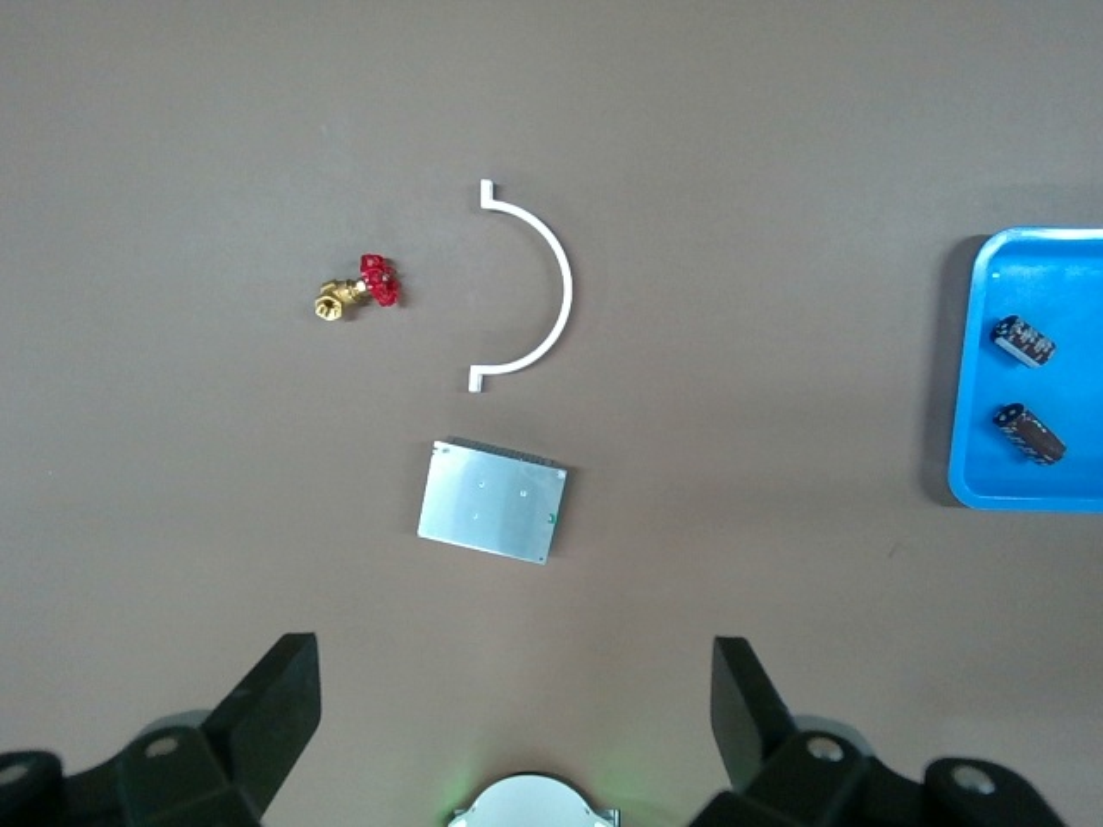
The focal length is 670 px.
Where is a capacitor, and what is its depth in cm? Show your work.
Position in the image: (1022, 338)
Edges: (997, 322), (1047, 359)
Size in the image = sqrt((1047 - 997)^2 + (359 - 322)^2) = 62 px
Physical size ≈ 5.6 cm
Distance from the camera = focal length * physical size / size in the image = 670 * 5.6 / 62 = 60.5 cm
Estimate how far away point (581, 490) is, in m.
0.680
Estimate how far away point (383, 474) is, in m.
0.686
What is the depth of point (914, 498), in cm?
67.0
